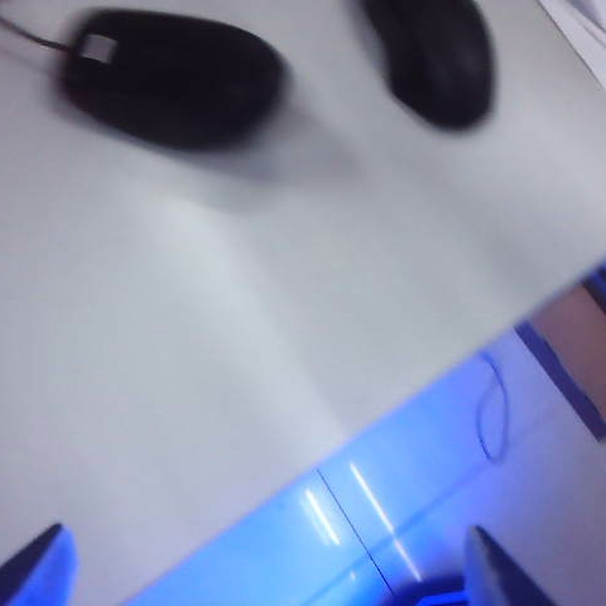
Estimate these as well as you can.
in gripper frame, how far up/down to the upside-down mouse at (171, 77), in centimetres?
Up 4.2 centimetres.

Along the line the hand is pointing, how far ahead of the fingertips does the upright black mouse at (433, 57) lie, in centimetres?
27.9 centimetres.

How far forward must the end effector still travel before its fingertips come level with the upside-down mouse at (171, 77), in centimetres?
21.9 centimetres.

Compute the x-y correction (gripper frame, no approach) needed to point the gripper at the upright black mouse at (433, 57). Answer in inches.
Right 2.7 inches / up 1.8 inches.

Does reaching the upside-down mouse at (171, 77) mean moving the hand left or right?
Left.

